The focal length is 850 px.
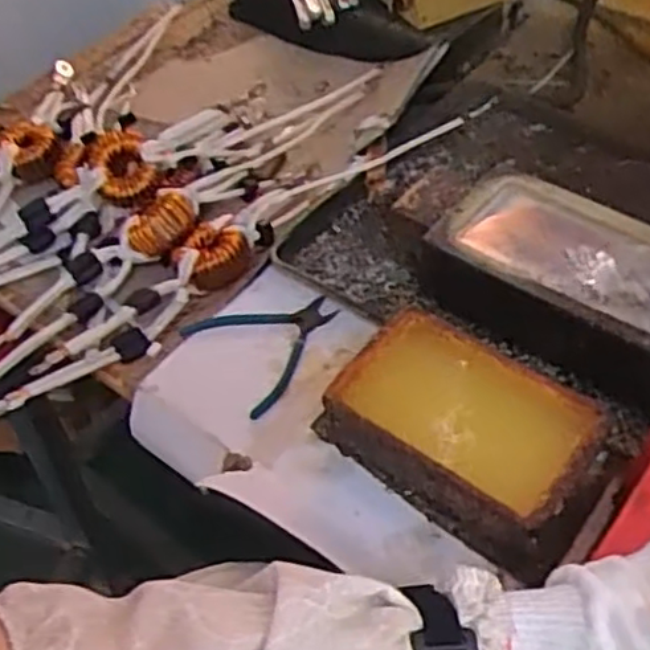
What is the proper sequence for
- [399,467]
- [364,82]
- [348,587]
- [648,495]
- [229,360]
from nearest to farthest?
[348,587] < [648,495] < [399,467] < [229,360] < [364,82]

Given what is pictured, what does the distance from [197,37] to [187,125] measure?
0.335 metres

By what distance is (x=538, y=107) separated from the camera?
1.055 m

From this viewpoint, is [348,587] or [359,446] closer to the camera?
[348,587]

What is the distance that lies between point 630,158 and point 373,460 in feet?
1.783

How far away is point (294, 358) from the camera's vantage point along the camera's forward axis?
0.810 m

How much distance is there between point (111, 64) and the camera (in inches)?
44.30

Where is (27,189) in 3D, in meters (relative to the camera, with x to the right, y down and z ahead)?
(-0.355, -0.161, 1.016)

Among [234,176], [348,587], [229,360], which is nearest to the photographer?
[348,587]

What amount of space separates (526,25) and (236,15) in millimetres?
419

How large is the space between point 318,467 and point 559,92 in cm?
64.2

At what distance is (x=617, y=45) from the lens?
1165 mm

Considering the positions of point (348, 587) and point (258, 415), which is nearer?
point (348, 587)

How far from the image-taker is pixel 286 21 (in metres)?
1.204

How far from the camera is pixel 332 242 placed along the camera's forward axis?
2.993 ft

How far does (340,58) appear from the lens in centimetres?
116.6

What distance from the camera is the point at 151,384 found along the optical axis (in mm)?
791

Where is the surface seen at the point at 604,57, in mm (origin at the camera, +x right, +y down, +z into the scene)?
(376, -359, 1157)

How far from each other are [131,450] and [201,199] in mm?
728

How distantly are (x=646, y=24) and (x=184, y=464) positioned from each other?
2.812ft

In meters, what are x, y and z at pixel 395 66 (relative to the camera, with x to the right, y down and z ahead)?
(0.088, -0.323, 1.075)

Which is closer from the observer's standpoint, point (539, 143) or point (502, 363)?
point (502, 363)

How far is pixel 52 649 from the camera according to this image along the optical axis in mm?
334
